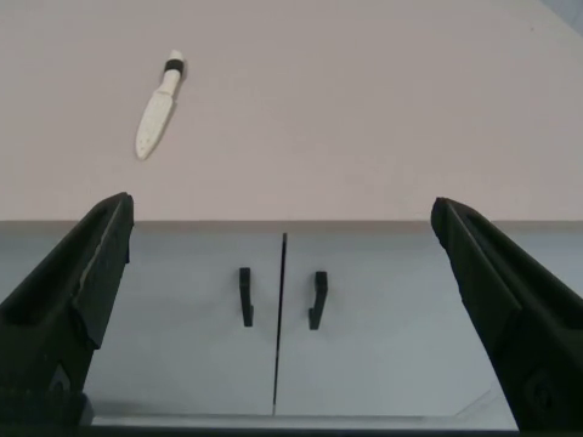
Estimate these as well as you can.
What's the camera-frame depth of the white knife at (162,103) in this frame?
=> Close to 16.3 inches.
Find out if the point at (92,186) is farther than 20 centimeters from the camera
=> yes
